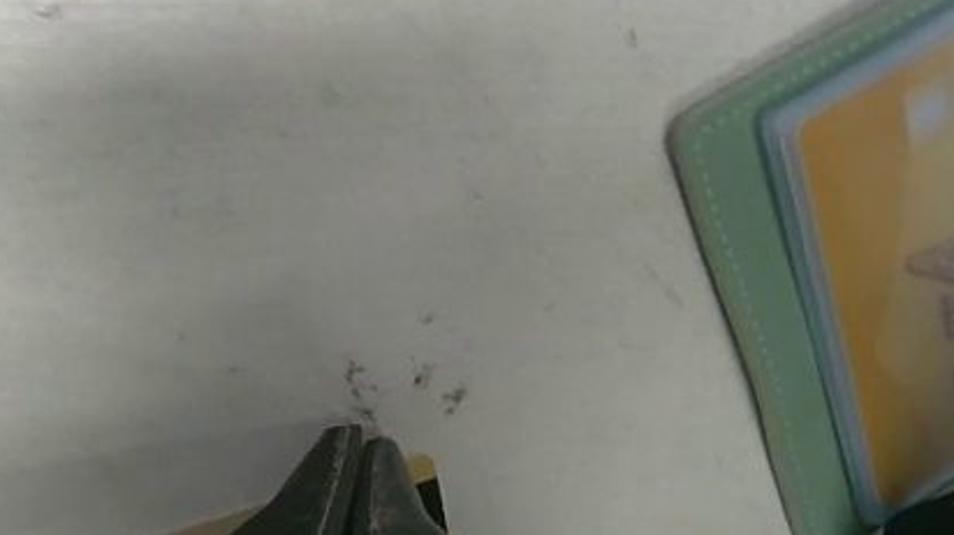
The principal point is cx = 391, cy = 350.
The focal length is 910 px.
Q1. Find x, y, z, in cm, such that the gold credit card is at the fingertip point plus (x, y, z) along the camera axes x right, y down, z forward.
A1. (10.3, -4.6, 1.4)

